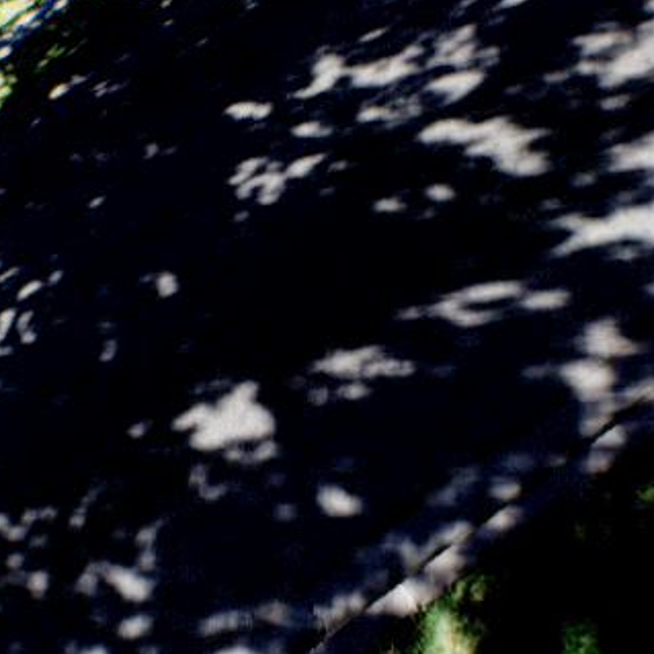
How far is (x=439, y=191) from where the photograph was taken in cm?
508

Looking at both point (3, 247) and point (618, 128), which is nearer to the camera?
point (618, 128)

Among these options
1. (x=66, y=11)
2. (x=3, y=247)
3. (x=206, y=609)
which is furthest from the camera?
(x=66, y=11)

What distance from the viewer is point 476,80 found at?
5.65 meters

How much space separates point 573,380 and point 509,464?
61cm

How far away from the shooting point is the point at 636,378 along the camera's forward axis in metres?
3.71

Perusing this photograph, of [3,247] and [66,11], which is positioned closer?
[3,247]

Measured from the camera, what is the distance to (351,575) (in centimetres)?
364

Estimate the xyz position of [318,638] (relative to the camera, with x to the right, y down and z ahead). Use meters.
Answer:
(-0.06, 1.70, 3.51)

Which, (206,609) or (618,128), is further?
(618,128)

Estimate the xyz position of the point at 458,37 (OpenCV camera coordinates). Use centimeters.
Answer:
(114, -256, 609)

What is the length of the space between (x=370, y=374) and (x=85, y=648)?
8.34 feet

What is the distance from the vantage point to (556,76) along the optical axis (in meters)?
5.30

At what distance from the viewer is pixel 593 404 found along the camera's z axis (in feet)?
12.2

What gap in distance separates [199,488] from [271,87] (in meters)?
4.40

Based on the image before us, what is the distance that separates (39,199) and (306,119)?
3471mm

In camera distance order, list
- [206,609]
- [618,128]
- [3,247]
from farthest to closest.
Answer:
[3,247]
[618,128]
[206,609]

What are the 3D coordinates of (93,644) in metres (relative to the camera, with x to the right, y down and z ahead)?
(-1.49, 2.03, 3.97)

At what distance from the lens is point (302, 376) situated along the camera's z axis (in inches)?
180

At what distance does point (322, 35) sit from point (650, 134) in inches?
147

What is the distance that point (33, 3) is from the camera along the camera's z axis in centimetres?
1197

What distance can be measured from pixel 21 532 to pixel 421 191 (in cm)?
400

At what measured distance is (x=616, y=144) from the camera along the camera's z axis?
4.70m
